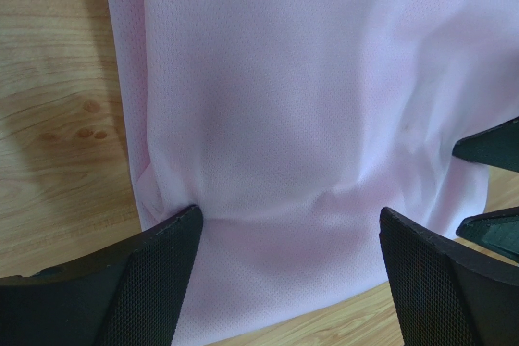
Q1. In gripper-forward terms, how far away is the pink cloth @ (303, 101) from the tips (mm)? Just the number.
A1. 43

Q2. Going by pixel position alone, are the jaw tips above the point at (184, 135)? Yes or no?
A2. No

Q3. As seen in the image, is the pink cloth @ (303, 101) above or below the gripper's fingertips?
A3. Above

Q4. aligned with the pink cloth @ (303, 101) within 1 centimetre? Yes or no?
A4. No

